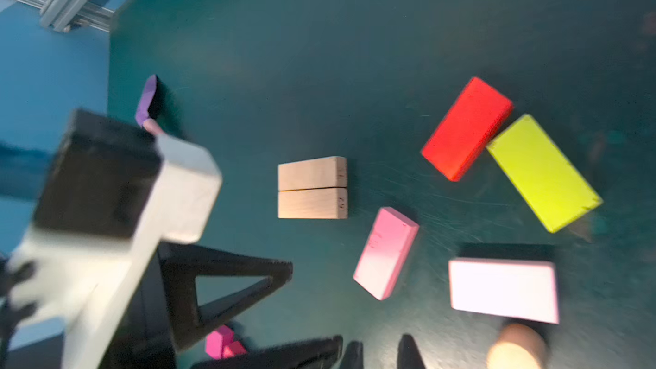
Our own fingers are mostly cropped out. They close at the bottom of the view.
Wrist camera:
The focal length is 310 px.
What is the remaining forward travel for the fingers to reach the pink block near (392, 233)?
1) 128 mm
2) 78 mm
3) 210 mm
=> 1
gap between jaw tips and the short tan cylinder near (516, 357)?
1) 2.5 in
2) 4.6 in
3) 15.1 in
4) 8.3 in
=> 2
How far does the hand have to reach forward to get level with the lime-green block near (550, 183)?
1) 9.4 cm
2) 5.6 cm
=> 1
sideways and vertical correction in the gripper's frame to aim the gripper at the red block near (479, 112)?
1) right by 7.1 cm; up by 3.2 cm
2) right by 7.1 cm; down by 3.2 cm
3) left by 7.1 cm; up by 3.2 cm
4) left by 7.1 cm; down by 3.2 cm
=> 1
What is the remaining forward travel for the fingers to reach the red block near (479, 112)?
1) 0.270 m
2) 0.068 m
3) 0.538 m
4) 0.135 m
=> 4
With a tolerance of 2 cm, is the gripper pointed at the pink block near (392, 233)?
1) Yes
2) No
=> 2
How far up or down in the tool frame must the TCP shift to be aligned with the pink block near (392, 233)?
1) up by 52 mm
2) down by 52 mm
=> 2
